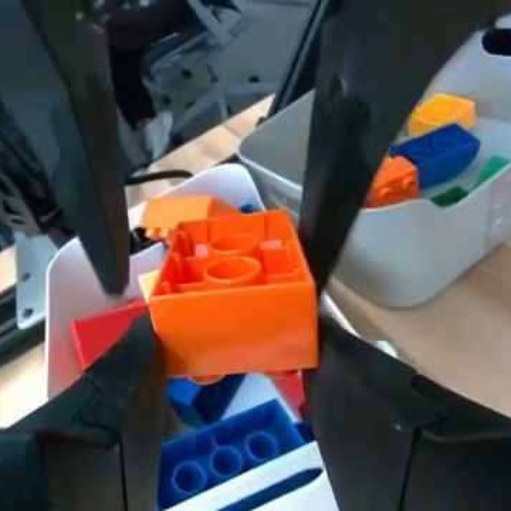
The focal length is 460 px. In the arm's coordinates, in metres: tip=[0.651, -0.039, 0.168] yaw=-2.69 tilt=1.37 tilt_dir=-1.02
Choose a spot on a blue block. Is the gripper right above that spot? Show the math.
Blue block: at (442, 151)
Going straight down, the gripper lands at: (231, 340)
Offset right in the image ≈ 0.127 m
Offset up in the image ≈ 0.210 m
Image right, in the arm's axes = (cos(yaw), sin(yaw)) = (cos(-2.69), sin(-2.69)) = (-0.900, -0.436)
Image up, in the arm's axes = (-sin(yaw), cos(yaw)) = (0.436, -0.900)
Move = offset right × image right + offset up × image up = 0.127 × (-0.900, -0.436) + 0.210 × (0.436, -0.900) = (-0.023, -0.244) m
Target = tip + move = (0.651, -0.039) + (-0.023, -0.244) = (0.628, -0.283) m
Length of the move = √((-0.023)² + (-0.244)²) = 0.245 m
Lined up (within 0.02 m)? 0.245 ≥ 0.02, so no
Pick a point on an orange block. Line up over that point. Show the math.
Orange block: at (233, 298)
Going straight down, the gripper lands at: (231, 340)
Offset right in the image ≈ 0.008 m
Offset up in the image ≈ -0.012 m, after correcting for the viewing angle (in raw pixels, the point is above the landing spot)
Image right, in the arm's axes = (cos(yaw), sin(yaw)) = (cos(-2.69), sin(-2.69)) = (-0.900, -0.436)
Image up, in the arm's axes = (-sin(yaw), cos(yaw)) = (0.436, -0.900)
Move = offset right × image right + offset up × image up = 0.008 × (-0.900, -0.436) + (-0.012) × (0.436, -0.900) = (-0.012, 0.007) m
Target = tip + move = (0.651, -0.039) + (-0.012, 0.007) = (0.639, -0.032) m
Length of the move = √((-0.012)² + 0.007²) = 0.014 m
Lined up to begin with (within 0.02 m)? 0.014 < 0.02, so yes
